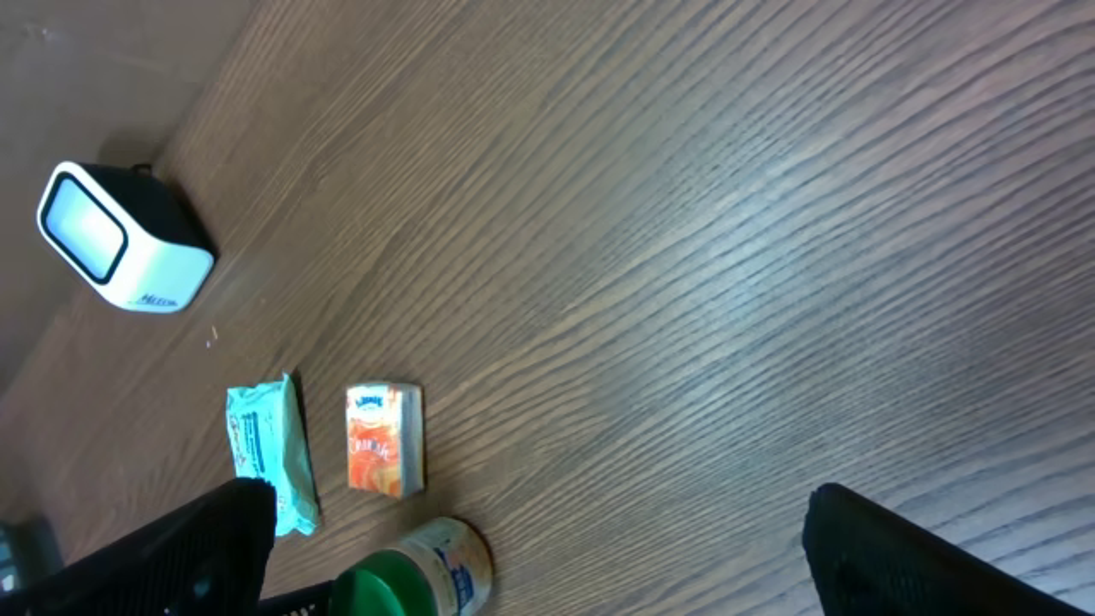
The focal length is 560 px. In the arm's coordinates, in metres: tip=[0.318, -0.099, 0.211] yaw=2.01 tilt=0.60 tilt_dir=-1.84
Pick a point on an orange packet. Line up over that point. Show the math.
Orange packet: pixel (382, 402)
Spot straight below the gripper: (740, 354)
Gap right in the image ≈ -0.231 m
Gap up in the image ≈ -0.046 m
Image right, in the arm's axes = (cos(yaw), sin(yaw)) = (cos(2.01), sin(2.01)) = (-0.425, 0.905)
Image up, in the arm's axes = (-sin(yaw), cos(yaw)) = (-0.905, -0.425)
Move = gap right × image right + gap up × image up = -0.231 × (-0.425, 0.905) + (-0.046) × (-0.905, -0.425) = (0.140, -0.190) m
Goal = tip + move = (0.318, -0.099) + (0.140, -0.190) = (0.458, -0.289) m
Length of the move = √(0.140² + (-0.190)²) = 0.236 m
Lined up already (within 0.02 m)? 0.236 ≥ 0.02, so no
